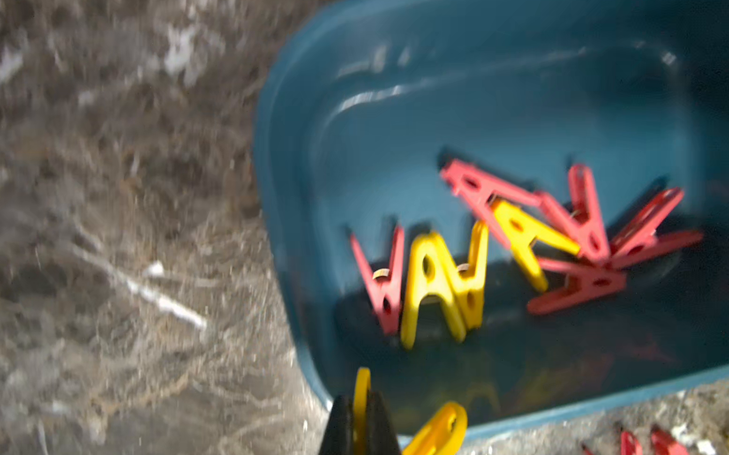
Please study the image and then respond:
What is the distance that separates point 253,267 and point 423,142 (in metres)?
0.118

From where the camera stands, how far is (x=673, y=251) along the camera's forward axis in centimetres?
19.6

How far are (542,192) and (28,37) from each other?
28.8 centimetres

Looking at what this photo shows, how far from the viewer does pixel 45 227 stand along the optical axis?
0.554 ft

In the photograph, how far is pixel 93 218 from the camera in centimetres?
17.1

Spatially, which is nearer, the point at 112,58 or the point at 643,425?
the point at 112,58

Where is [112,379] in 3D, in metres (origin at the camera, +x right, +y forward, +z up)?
(-0.149, 0.181, -0.084)

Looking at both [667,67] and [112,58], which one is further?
[667,67]

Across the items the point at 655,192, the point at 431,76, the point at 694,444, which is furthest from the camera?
the point at 694,444

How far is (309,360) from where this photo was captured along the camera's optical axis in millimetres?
121

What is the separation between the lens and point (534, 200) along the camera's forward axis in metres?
0.182

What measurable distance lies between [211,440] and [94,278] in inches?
4.46

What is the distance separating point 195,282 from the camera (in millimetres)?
180

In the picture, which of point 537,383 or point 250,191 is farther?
point 250,191

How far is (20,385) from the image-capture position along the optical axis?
0.176 m

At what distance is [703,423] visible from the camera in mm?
219

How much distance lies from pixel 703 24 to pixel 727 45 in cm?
1.5

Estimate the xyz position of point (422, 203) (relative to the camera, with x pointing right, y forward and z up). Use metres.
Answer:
(0.033, 0.183, 0.013)

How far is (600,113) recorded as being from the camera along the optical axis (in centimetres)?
18.7

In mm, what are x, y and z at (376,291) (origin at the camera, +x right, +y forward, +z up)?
(6, 176, -33)

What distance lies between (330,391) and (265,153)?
90 mm

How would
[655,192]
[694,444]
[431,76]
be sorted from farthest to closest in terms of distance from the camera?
[694,444], [655,192], [431,76]

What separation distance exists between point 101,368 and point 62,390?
26mm
